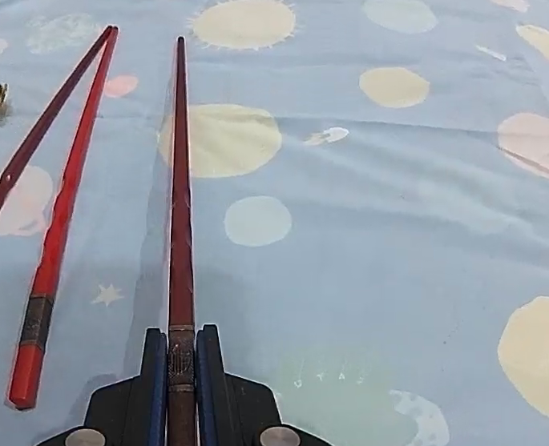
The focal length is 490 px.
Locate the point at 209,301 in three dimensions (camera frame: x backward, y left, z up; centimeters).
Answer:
(-15.9, 2.1, -2.6)

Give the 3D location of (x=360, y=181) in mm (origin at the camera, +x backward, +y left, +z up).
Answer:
(-194, -34, 16)

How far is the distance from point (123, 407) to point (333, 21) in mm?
259

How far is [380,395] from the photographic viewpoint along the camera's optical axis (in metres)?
0.14

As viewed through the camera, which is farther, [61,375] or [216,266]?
[216,266]

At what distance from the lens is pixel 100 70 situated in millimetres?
249

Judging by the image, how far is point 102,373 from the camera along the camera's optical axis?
141mm

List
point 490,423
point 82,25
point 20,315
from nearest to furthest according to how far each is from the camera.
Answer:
point 490,423 → point 20,315 → point 82,25

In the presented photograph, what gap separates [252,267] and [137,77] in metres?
0.14

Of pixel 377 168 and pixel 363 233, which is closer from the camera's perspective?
pixel 363 233

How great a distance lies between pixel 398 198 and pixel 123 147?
0.12m

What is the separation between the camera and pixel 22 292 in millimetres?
159

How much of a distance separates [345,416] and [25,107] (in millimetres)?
215

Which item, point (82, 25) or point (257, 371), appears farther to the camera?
point (82, 25)

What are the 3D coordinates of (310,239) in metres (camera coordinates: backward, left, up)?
(-0.175, -0.013, -0.006)

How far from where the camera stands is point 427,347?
147 mm

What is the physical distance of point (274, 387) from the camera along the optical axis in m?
0.14

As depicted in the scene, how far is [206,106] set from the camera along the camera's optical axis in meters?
0.23

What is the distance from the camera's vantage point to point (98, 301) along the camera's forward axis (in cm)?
15.8

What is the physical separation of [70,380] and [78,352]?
10mm

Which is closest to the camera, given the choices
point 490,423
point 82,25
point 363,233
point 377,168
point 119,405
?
point 119,405

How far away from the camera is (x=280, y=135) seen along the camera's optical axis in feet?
0.70

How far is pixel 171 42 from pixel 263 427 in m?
0.24
